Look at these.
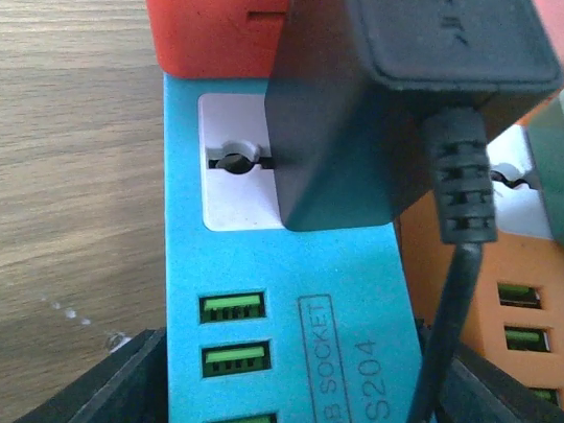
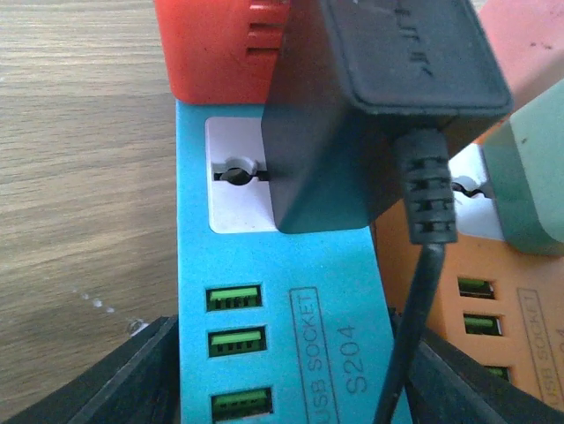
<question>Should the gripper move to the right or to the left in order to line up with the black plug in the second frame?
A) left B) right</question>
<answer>B) right</answer>
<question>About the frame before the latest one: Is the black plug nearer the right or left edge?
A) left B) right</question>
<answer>B) right</answer>
